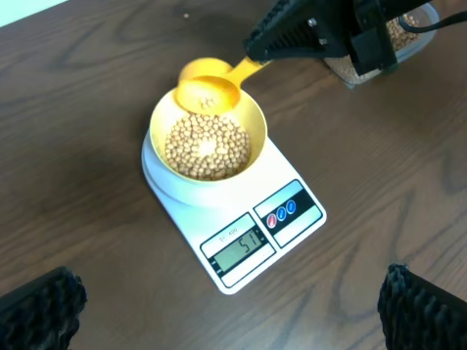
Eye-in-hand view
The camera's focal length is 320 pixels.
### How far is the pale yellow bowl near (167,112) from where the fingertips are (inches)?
10.7 inches

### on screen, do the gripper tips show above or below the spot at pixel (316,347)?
above

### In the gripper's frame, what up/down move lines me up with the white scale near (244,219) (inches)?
5.0 inches down

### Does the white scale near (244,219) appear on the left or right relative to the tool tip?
right

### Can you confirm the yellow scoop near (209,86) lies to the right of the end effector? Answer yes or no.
no

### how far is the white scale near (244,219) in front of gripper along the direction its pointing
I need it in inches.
9.0 inches

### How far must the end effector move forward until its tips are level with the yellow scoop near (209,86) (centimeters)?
25.4 centimeters

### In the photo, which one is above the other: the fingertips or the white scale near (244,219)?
the white scale near (244,219)

